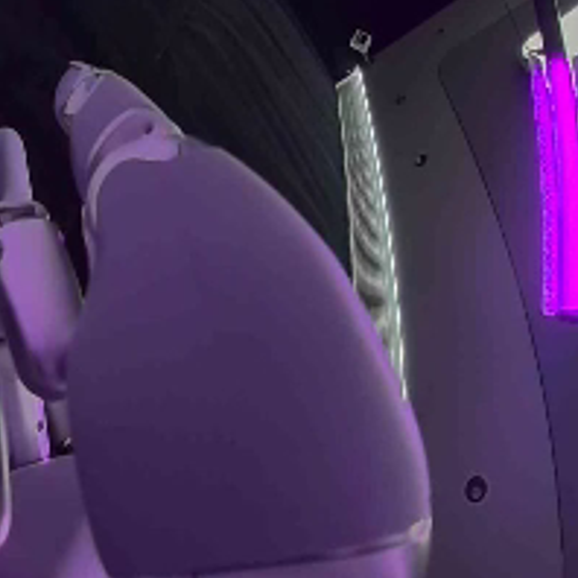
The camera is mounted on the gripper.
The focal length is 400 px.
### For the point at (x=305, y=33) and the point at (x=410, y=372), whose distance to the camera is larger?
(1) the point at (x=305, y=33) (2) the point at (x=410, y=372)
(1)

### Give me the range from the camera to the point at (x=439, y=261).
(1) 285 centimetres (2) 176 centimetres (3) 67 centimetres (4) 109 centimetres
(2)

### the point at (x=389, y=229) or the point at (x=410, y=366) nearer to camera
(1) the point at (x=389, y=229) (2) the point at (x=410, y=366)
(2)

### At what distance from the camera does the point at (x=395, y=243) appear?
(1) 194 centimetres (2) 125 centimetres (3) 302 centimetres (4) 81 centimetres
(1)

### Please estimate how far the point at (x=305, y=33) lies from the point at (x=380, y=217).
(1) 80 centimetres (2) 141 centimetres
(2)

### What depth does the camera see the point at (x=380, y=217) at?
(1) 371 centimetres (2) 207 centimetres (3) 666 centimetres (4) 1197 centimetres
(2)

